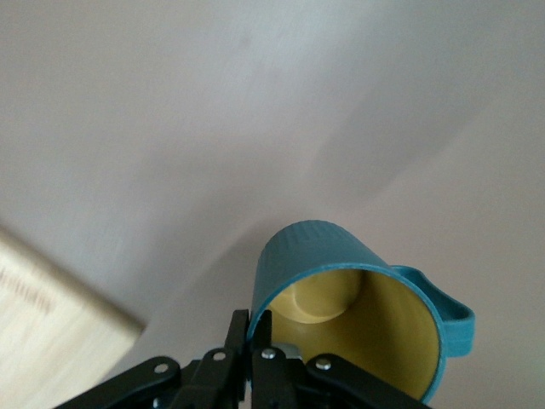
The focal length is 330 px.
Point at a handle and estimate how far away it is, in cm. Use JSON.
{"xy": [456, 317], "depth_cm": 16.4}
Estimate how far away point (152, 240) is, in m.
0.335
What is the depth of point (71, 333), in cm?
33.3
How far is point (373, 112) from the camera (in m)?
0.325
